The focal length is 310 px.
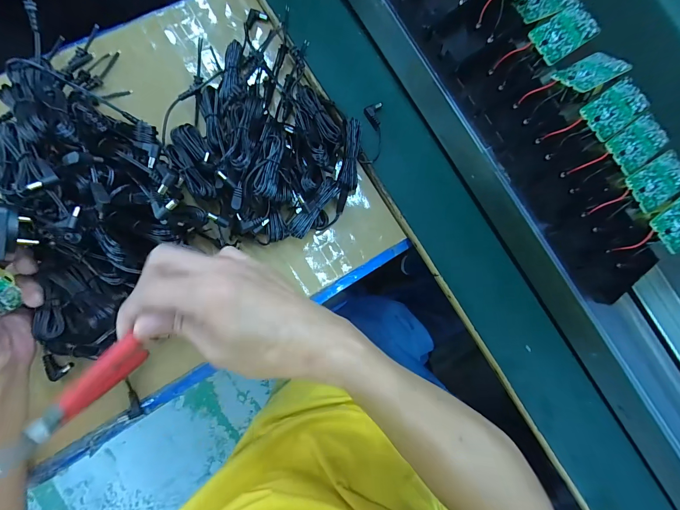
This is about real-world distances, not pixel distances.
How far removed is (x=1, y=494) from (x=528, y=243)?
527 millimetres

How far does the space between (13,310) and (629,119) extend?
0.598m

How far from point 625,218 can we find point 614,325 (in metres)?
0.103

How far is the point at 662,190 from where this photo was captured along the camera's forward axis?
0.284m

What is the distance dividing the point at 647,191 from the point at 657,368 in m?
0.177

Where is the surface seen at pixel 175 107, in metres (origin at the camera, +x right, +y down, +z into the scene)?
(-0.184, -0.165, 0.347)

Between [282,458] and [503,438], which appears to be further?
[282,458]

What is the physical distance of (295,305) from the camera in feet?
0.680

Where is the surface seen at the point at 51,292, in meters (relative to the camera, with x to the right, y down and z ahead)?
(-0.276, 0.036, 0.297)

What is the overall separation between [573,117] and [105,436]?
0.556m

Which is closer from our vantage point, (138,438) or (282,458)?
(282,458)

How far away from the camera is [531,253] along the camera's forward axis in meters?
0.330

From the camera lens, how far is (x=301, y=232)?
328 mm

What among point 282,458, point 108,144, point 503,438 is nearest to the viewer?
point 503,438

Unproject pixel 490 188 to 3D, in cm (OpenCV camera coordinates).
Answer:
(15.9, -7.0, 32.7)

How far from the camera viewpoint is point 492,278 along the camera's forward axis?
36.8 centimetres

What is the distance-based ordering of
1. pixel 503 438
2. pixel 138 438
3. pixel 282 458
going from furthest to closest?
pixel 138 438 > pixel 282 458 > pixel 503 438

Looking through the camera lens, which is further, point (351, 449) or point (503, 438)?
point (351, 449)

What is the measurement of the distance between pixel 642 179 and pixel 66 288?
540 mm

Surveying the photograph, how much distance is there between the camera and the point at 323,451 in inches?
13.28

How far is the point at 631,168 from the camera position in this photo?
0.935 ft

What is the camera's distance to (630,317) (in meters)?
0.307

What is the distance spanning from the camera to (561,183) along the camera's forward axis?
0.309 meters
